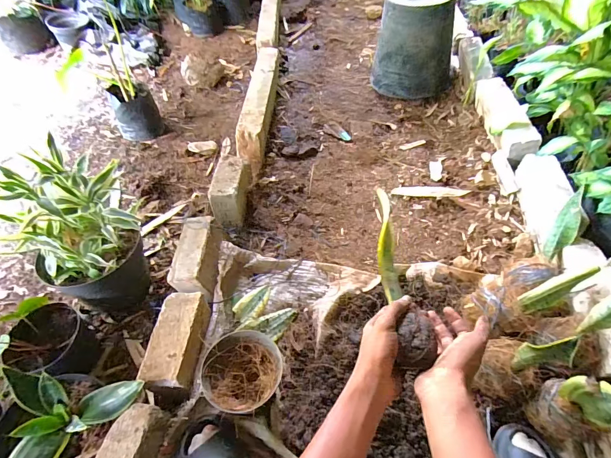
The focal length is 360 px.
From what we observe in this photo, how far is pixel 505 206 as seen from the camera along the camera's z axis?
0.99 metres

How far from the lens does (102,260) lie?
0.74m

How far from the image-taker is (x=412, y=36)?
1272mm

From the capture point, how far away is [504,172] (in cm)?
105.5

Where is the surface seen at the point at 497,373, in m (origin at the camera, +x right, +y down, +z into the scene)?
(0.351, 0.266, 0.654)

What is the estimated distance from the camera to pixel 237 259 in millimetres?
901

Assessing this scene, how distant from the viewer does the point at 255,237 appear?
1000 mm

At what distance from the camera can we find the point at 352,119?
1357 mm

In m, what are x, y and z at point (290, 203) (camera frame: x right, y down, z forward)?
(-0.044, -0.077, 1.083)

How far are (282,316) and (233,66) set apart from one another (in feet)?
4.28

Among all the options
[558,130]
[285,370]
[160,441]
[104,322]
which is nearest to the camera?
[160,441]

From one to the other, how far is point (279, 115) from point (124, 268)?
0.81 m

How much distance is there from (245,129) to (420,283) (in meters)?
0.67

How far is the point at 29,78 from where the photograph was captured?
5.057ft

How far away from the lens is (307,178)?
1.17 metres

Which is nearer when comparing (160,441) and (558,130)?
(160,441)

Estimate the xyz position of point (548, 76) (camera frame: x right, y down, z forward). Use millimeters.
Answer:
(658, -413, 974)

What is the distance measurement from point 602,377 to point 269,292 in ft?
2.26

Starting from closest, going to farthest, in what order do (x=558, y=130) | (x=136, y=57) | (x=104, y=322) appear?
1. (x=104, y=322)
2. (x=558, y=130)
3. (x=136, y=57)

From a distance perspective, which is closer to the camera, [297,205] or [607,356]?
[607,356]

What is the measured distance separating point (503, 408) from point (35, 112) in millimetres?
1732

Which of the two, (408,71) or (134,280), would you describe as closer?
(134,280)

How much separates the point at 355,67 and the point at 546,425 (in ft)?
4.82
